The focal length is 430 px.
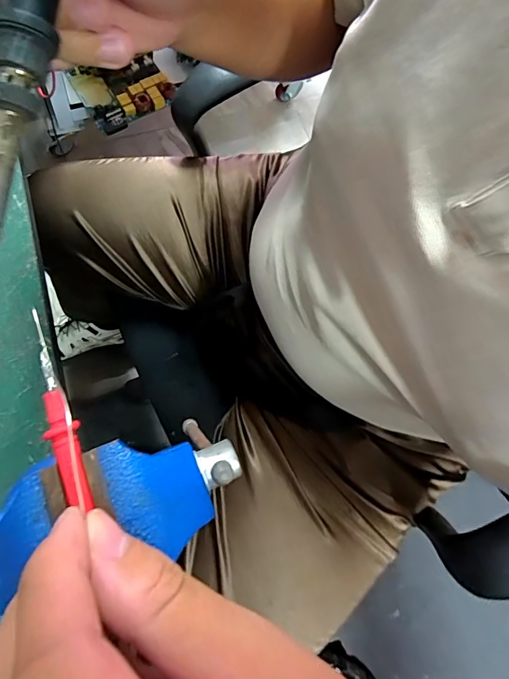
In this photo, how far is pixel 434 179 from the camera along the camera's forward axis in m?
0.226

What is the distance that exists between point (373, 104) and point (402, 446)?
0.349 meters

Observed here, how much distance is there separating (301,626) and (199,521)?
0.318m

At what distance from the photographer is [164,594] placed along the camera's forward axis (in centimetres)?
12.7

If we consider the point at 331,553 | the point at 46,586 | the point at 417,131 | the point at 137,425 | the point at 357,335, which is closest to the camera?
the point at 46,586

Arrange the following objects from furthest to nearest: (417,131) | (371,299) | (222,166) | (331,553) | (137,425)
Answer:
(137,425)
(222,166)
(331,553)
(371,299)
(417,131)

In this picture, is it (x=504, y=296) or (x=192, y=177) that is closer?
(x=504, y=296)

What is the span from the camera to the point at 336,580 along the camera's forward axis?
470mm

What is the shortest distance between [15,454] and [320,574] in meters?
0.325

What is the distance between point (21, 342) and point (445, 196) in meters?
0.249

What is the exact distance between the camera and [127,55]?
0.154 metres

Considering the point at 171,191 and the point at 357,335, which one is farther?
the point at 171,191

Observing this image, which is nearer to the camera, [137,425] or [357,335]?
[357,335]

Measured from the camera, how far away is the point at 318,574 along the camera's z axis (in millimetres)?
463

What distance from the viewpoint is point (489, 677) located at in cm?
102.9

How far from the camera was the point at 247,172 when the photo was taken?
0.516 meters

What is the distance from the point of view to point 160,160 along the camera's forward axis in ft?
1.670

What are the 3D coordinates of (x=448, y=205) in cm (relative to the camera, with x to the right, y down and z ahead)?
(9.5, -7.3, 23.1)

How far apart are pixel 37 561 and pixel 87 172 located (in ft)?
1.557

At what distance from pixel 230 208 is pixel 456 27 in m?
0.335

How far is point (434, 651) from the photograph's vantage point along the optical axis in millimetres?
1044

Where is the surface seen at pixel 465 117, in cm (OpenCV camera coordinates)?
(9.6, -10.8, 20.5)

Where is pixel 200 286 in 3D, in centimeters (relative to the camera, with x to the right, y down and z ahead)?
(-7.4, -7.6, 53.6)
